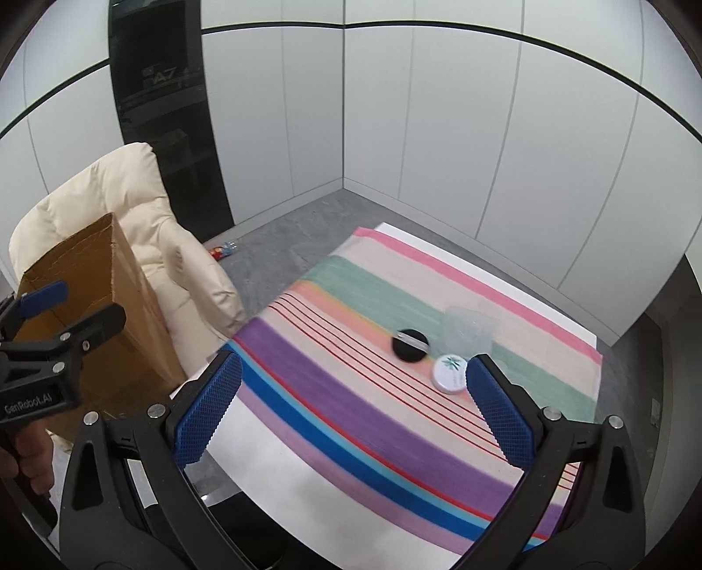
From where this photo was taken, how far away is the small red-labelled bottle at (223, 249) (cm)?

Seen from the camera, the small red-labelled bottle at (223, 249) lies at a depth of 118.2 cm.

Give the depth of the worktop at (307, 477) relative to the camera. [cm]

The worktop at (307, 477) lies at roughly 24.9 cm from the camera.

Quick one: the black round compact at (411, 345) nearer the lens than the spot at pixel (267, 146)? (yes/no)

yes

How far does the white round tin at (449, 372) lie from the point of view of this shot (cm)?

The estimated depth of the white round tin at (449, 372) from the camera is 33.3 cm.

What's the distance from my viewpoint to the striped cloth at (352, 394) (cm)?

The striped cloth at (352, 394) has a depth from the camera of 32.8 cm.

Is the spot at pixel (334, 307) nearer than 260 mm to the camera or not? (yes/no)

no

